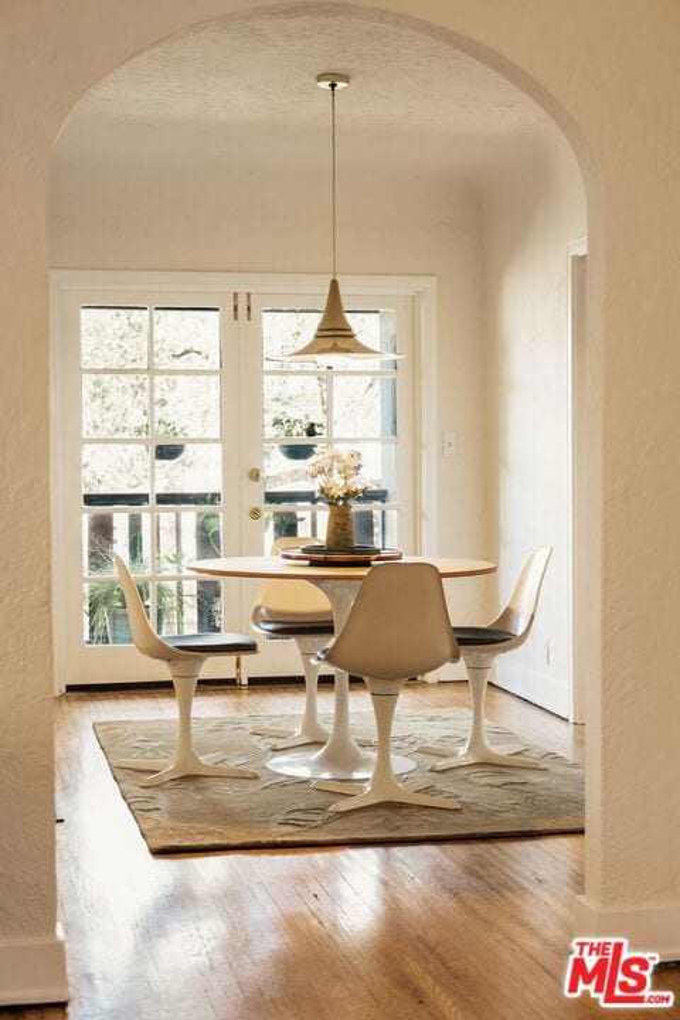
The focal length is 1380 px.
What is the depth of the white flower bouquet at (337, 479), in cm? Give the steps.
Edge pixels: (335, 447), (335, 504)
Real size ≈ 21.4 cm
Size in the image = 504 − 447 = 57 px
Distance from the camera = focal length × real size ÷ size in the image = 1380 × 21.4 ÷ 57 = 518.1 cm
